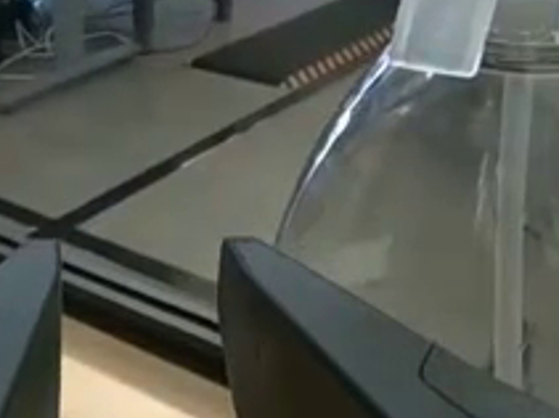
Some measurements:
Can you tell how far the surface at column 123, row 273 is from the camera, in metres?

It's about 0.416 m away.

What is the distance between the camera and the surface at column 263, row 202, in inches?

About 92.8 in.

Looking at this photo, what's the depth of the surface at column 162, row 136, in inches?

Somewhere near 107.1 in.

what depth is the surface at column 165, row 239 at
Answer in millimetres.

About 2164 mm from the camera.

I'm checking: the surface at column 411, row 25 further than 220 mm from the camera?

no

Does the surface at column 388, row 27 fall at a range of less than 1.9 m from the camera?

no

